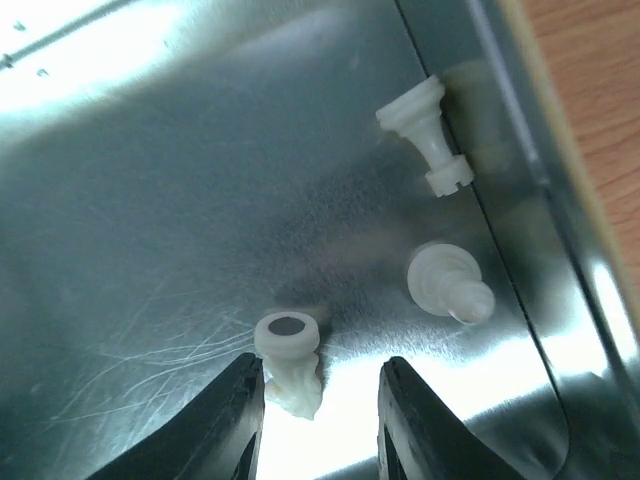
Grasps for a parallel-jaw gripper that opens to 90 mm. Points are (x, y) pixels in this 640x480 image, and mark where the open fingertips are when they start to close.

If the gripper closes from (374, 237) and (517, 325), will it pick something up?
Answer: Yes

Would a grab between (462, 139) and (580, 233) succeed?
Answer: No

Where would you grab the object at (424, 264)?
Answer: [[396, 248], [495, 315]]

